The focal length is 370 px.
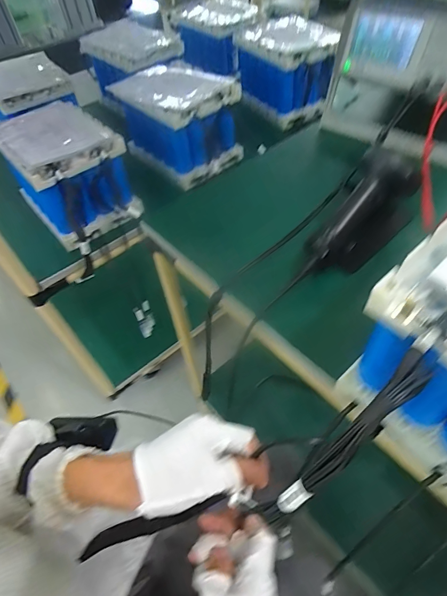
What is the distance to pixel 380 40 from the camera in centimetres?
54.0

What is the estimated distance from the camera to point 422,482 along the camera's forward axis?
1.050 ft

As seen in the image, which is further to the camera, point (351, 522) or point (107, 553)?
point (351, 522)

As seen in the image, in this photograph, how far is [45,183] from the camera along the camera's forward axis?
63.9cm

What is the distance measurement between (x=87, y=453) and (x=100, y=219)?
0.512 meters

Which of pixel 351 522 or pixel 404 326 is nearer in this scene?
pixel 404 326

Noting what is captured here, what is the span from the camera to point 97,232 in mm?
759

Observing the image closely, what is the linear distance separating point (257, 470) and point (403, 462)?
12.9 centimetres

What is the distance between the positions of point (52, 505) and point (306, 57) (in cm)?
95.0

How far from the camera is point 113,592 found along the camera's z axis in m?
0.401

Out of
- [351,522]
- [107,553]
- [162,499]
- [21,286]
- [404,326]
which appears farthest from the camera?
[351,522]

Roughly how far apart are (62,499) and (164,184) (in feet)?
2.337

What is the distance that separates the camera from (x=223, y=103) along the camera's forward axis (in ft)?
2.462

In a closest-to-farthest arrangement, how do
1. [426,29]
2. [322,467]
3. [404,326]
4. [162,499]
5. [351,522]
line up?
[322,467] → [404,326] → [162,499] → [426,29] → [351,522]

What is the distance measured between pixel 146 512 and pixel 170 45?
1046mm

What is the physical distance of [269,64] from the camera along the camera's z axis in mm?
878

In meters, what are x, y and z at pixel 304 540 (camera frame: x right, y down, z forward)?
(0.165, 0.495, 0.753)

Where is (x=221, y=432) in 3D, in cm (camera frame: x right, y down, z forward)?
(-0.2, 12.1, 33.2)

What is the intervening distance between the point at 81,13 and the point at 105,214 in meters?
1.160

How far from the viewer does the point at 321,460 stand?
0.220 metres

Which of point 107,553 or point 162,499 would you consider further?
point 107,553

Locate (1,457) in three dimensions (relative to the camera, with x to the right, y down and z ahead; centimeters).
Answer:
(-19.9, 14.3, 33.2)

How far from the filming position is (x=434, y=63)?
0.512 metres
